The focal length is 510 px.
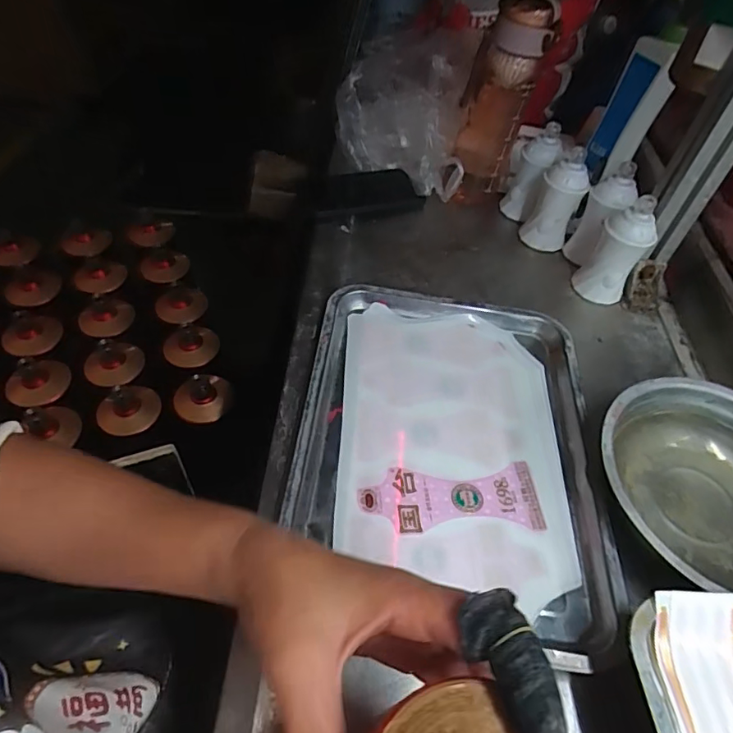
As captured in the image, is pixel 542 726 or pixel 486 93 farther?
pixel 486 93

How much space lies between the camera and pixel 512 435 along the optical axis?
0.461 metres

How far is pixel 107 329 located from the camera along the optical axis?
0.776 metres

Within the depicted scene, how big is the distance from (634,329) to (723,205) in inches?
11.54

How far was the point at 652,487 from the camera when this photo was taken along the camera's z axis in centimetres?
44.1

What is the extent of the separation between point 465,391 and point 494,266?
0.212m

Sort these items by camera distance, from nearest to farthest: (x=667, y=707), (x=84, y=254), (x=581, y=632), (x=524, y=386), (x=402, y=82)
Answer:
1. (x=667, y=707)
2. (x=581, y=632)
3. (x=524, y=386)
4. (x=402, y=82)
5. (x=84, y=254)

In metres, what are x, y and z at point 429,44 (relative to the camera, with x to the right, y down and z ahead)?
(0.090, -0.456, 0.740)

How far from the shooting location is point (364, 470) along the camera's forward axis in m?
0.426

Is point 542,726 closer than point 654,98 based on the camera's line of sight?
Yes

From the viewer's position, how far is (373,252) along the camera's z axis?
2.070 feet

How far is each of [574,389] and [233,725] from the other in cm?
39.4

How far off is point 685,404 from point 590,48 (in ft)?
2.953

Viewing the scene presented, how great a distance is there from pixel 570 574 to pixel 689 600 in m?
0.082

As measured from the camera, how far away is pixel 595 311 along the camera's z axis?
60.5 cm

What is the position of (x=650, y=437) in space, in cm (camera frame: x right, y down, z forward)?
(25.7, 6.6, 46.0)

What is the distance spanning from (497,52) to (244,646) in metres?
0.656

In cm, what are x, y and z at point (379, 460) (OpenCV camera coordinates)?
(1.1, 8.1, 43.5)

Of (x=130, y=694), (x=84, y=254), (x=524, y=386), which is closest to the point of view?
(x=130, y=694)

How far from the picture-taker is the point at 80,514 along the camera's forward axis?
10.73 inches

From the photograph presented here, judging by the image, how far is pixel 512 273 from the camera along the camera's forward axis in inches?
24.68

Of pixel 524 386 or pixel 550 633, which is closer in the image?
pixel 550 633

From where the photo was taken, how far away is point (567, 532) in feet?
1.344
